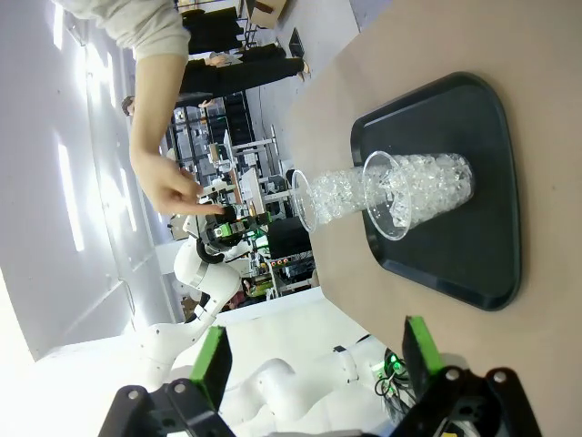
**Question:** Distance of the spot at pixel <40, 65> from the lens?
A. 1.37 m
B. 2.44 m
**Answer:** B.

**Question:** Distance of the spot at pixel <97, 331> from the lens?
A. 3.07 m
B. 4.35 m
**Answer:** A.

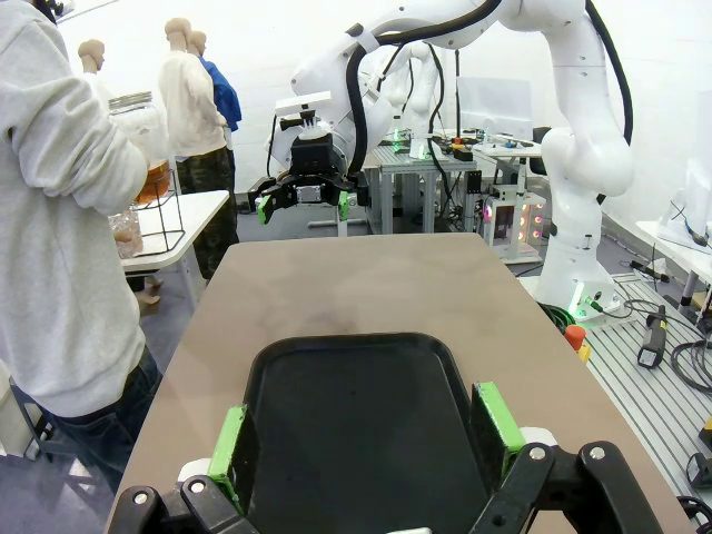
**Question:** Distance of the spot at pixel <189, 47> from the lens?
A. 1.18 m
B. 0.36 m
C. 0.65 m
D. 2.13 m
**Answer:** D.

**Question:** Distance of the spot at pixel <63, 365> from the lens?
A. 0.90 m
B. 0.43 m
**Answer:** B.

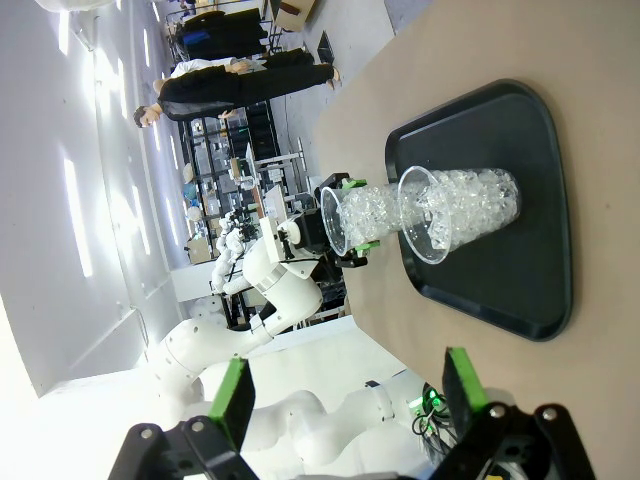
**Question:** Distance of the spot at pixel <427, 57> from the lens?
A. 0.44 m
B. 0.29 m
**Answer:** A.

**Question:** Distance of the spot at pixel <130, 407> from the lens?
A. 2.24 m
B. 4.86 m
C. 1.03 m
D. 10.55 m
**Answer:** C.

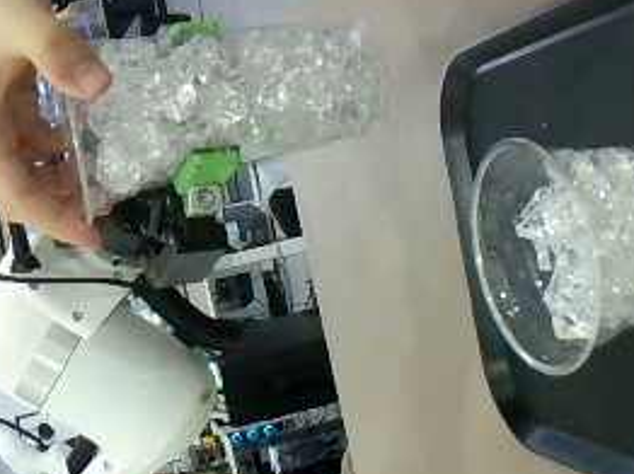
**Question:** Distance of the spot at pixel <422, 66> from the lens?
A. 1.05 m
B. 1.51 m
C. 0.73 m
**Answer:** C.

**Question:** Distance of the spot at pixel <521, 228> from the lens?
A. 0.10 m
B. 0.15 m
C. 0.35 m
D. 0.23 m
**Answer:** C.

